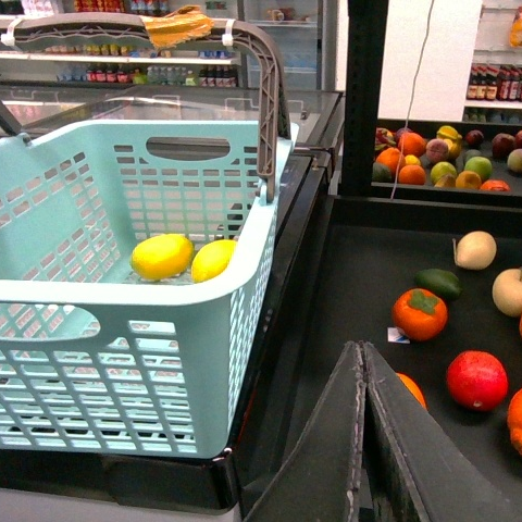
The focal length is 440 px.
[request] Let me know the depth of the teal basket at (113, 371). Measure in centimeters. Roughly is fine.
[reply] 27 cm
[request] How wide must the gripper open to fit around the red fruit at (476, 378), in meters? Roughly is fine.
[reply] 0.08 m
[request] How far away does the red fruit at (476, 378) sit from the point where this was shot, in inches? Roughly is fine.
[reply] 22 in
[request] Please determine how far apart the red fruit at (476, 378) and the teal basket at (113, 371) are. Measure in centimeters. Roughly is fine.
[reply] 44 cm
